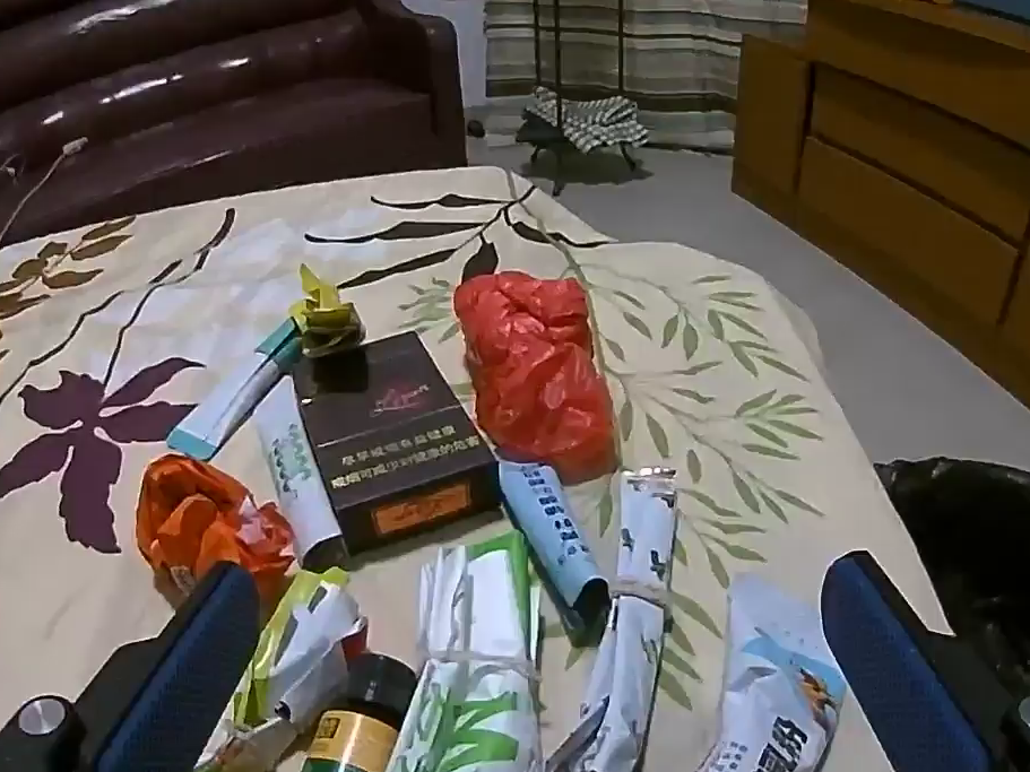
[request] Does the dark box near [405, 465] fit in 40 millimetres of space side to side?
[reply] No
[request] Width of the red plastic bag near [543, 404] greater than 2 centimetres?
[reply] Yes
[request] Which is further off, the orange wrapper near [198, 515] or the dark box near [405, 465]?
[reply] The dark box
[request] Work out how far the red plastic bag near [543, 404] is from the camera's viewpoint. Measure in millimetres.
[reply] 241 millimetres
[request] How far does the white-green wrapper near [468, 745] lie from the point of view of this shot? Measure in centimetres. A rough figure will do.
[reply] 14 centimetres
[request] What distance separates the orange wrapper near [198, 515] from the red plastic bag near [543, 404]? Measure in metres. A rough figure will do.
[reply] 0.12 metres
